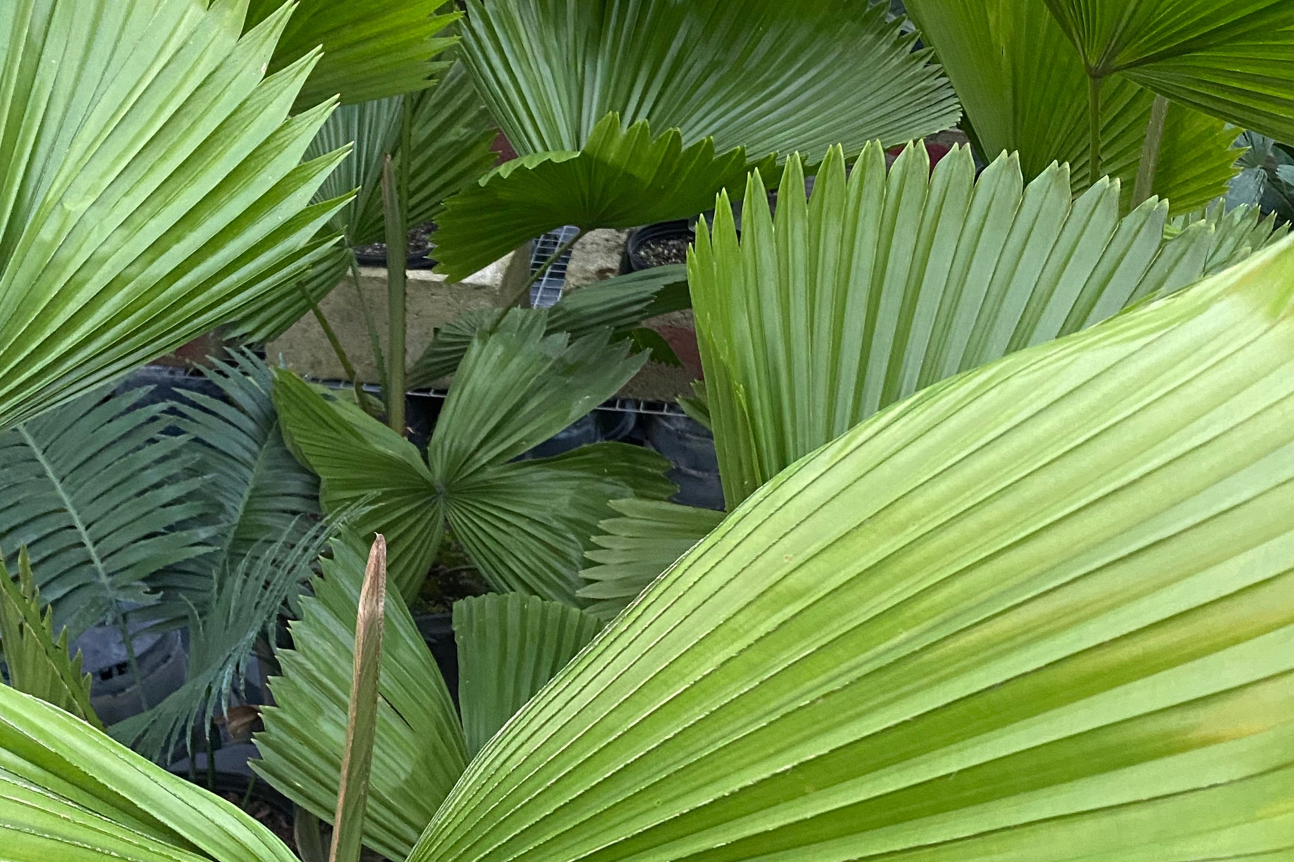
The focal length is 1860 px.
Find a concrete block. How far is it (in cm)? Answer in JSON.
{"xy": [371, 306], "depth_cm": 260.7}
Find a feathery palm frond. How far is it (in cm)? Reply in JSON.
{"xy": [67, 524], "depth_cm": 168.2}
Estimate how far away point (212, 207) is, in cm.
114.2
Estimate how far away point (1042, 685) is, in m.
0.815
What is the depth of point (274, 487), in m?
1.838
